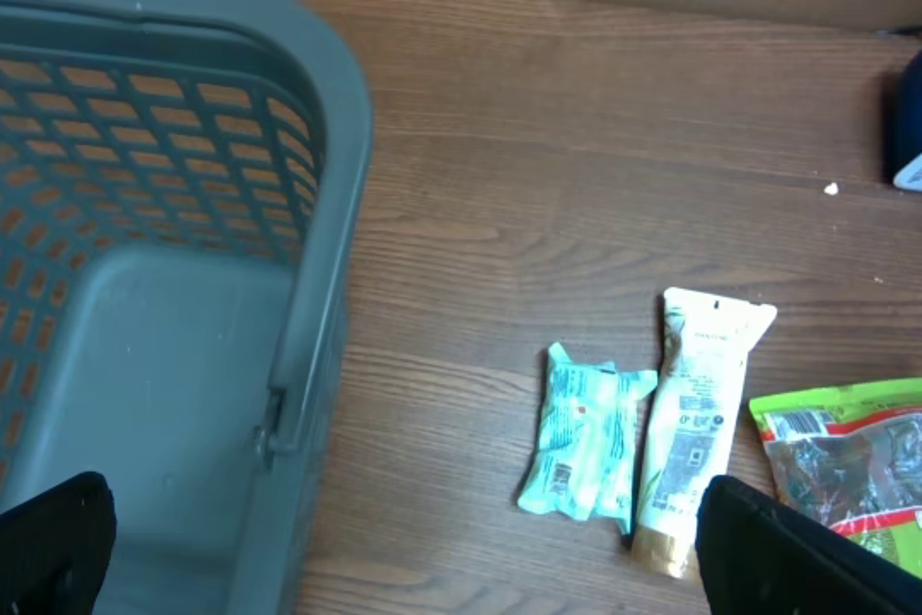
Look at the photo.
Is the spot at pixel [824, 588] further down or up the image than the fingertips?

Down.

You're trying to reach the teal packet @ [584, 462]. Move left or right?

right

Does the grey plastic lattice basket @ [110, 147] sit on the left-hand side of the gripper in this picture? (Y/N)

Y.

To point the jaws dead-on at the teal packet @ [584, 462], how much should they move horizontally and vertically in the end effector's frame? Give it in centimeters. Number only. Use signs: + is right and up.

13.5, -20.4

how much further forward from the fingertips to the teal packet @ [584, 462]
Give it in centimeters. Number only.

24.1

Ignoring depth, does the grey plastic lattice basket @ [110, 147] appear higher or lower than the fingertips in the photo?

Higher.

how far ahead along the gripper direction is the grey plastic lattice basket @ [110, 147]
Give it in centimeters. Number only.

25.8

